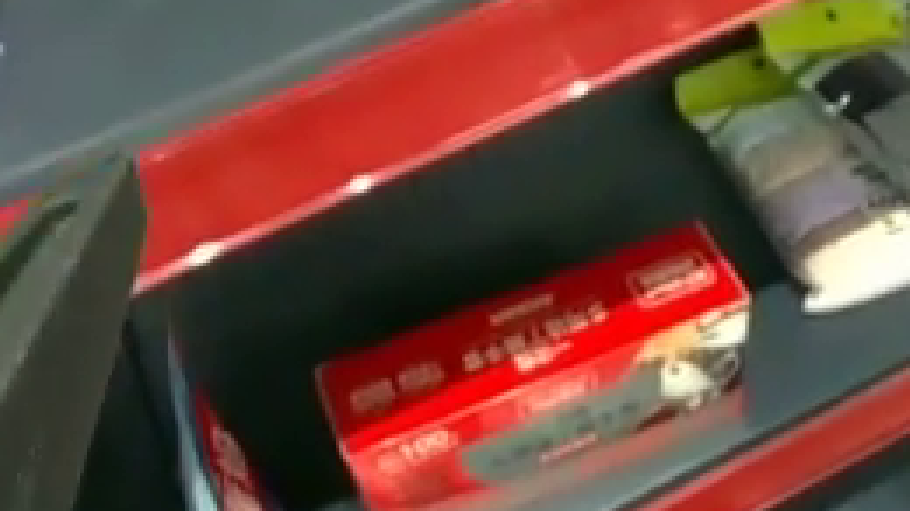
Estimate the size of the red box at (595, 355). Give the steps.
Real span ≈ 22.8 cm
Opposite edges: (350, 460), (746, 291)
Apparent span = √((746 − 350)² + (460 − 291)²) = 431 px
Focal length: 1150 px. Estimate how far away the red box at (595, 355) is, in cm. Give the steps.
Distance from the camera = focal length × real span / apparent span = 1150 × 22.8 / 431 = 60.8 cm
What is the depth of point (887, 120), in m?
0.747
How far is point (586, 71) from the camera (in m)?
0.378
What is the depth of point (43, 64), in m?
0.365
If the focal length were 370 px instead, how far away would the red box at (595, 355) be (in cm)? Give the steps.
Distance from the camera = focal length × real span / apparent span = 370 × 22.8 / 431 = 19.6 cm
